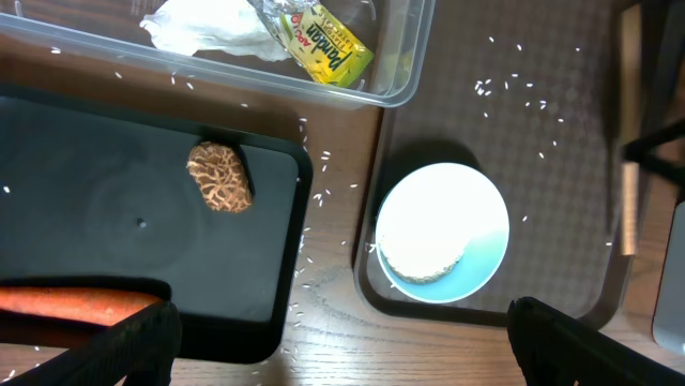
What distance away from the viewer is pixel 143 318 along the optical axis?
0.261 feet

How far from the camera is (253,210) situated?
31.0cm

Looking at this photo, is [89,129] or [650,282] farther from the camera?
[650,282]

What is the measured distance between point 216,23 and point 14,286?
0.892 ft

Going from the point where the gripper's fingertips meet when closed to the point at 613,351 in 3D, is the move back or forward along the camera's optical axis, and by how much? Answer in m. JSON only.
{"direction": "back", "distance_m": 0.031}

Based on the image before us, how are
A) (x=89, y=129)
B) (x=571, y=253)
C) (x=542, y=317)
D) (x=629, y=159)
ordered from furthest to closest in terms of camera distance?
1. (x=571, y=253)
2. (x=629, y=159)
3. (x=89, y=129)
4. (x=542, y=317)

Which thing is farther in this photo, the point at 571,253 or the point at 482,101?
the point at 571,253

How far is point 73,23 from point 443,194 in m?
0.34

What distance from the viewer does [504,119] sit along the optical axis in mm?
341

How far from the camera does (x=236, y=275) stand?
31.3 cm

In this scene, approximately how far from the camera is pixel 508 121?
0.34 m

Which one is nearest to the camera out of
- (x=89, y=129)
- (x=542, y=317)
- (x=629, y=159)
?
(x=542, y=317)

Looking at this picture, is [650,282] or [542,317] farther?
[650,282]

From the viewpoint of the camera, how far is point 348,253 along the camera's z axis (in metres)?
0.33

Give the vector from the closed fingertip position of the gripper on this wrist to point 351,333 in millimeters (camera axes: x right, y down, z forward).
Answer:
(7, 104, 245)

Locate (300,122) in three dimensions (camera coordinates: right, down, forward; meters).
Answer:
(-0.040, -0.063, 0.312)

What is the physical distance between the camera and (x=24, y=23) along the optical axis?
0.701ft

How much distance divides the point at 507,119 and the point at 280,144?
22.2 cm

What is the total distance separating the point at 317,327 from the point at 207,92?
0.775ft

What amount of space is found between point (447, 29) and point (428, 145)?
0.11 meters

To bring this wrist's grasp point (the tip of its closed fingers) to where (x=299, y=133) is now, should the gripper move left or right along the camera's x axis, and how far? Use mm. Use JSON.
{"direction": "left", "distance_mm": 40}

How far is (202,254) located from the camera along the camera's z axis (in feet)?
1.00

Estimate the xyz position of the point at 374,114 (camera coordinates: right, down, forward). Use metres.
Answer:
(0.027, -0.073, 0.321)

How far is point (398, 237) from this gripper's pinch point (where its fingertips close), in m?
0.23

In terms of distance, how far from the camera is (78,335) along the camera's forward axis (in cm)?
27.4

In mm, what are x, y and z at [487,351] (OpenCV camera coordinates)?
(151, 168, 367)
